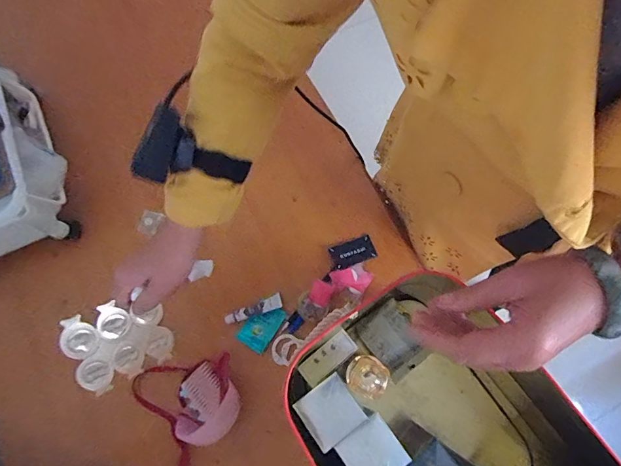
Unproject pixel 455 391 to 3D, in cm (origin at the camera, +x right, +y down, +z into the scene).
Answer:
(20.3, 22.1, 53.5)

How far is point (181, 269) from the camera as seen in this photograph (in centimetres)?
44.6

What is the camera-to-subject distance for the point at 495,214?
40.0cm

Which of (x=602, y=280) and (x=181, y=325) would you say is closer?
(x=602, y=280)

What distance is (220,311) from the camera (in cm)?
60.5

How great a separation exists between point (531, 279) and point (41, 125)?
0.763 meters

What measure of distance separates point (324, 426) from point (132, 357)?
0.249m

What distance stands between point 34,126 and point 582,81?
2.559 ft

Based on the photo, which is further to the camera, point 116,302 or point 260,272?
point 260,272

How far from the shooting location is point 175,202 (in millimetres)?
401

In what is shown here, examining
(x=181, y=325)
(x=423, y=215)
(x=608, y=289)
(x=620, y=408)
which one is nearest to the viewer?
(x=608, y=289)

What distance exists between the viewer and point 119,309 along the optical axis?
1.523 feet

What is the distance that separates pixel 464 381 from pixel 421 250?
0.634 ft

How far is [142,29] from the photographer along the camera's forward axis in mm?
1088

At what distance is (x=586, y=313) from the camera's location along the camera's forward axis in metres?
0.249

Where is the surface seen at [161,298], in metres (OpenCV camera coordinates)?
(-0.166, 0.073, 0.456)

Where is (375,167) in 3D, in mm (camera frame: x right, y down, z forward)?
(126, -125, 751)

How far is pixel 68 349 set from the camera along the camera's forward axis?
17.53 inches

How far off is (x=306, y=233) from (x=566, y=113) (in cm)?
50.6

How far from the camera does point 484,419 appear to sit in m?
0.525

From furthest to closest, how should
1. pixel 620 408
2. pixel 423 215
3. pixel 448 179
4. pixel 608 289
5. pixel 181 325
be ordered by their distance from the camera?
1. pixel 620 408
2. pixel 181 325
3. pixel 423 215
4. pixel 448 179
5. pixel 608 289

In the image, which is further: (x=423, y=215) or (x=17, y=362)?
(x=17, y=362)

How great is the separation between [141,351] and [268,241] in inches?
9.76
